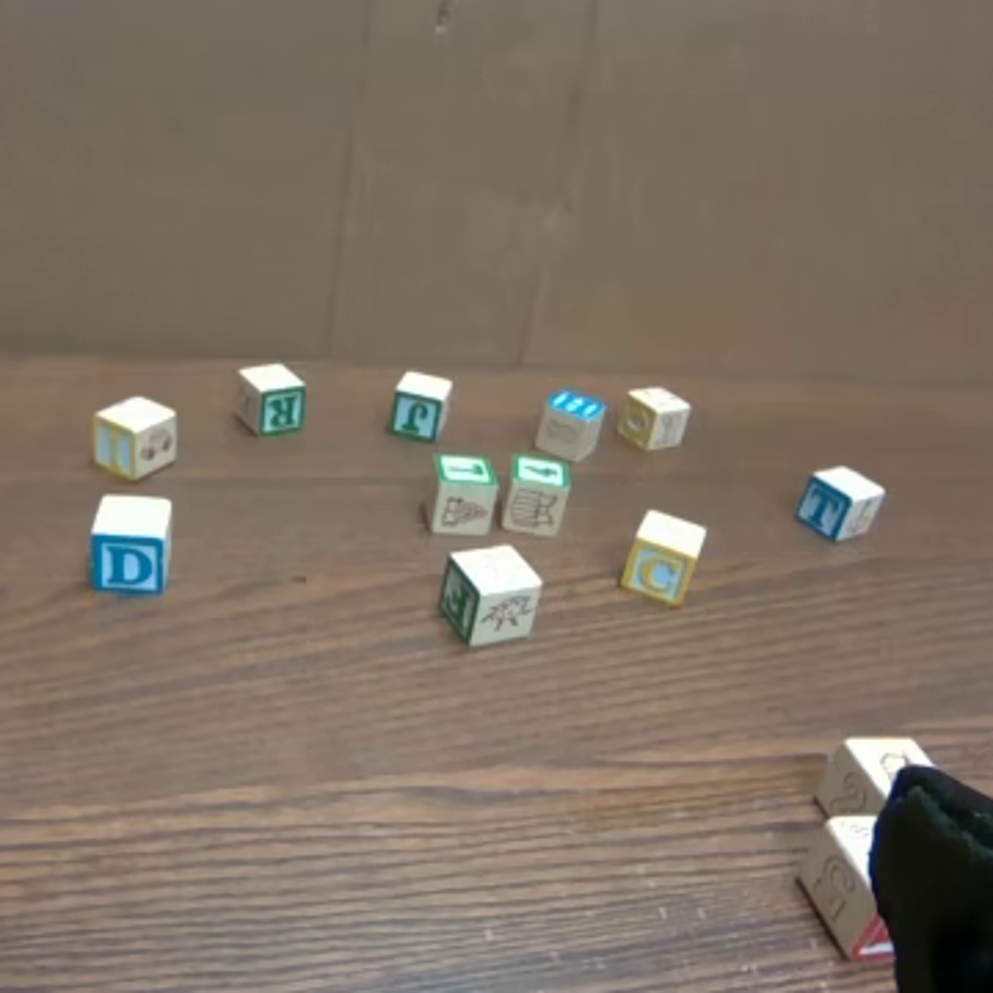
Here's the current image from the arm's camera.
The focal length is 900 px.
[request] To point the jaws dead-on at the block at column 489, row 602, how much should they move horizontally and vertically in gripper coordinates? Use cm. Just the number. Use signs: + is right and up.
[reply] 3.9, -13.0
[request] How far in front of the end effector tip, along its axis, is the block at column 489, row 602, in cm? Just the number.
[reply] 24.5
